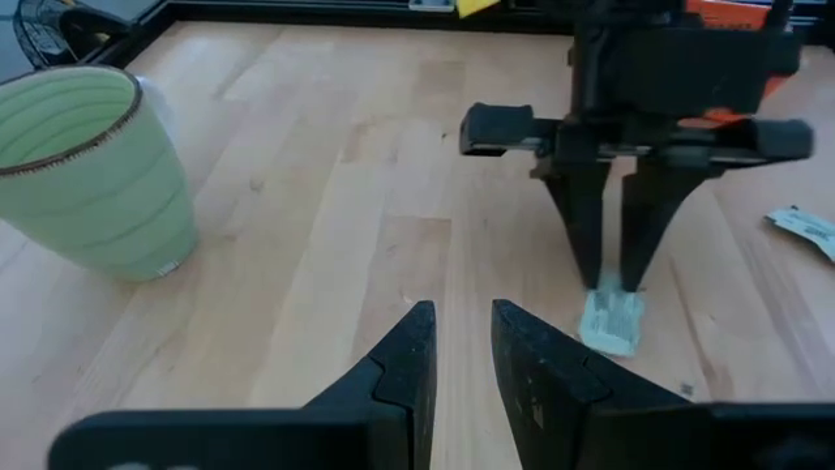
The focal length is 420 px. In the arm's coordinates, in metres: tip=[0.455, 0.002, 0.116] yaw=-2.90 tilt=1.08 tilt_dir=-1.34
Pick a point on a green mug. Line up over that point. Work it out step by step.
Green mug: at (94, 191)
Going straight down, the gripper lands at: (440, 449)
Offset right in the picture ≈ -0.161 m
Offset up in the picture ≈ 0.086 m
Picture right, in the arm's axes = (cos(yaw), sin(yaw)) = (cos(-2.90), sin(-2.90)) = (-0.971, -0.239)
Picture up, in the arm's axes = (-sin(yaw), cos(yaw)) = (0.239, -0.971)
Move = offset right × picture right + offset up × picture up = -0.161 × (-0.971, -0.239) + 0.086 × (0.239, -0.971) = (0.177, -0.045) m
Goal = tip + move = (0.455, 0.002) + (0.177, -0.045) = (0.632, -0.043) m
Length of the move = √(0.177² + (-0.045)²) = 0.183 m
Lined up before moving (within 0.02 m)? 0.183 ≥ 0.02, so no
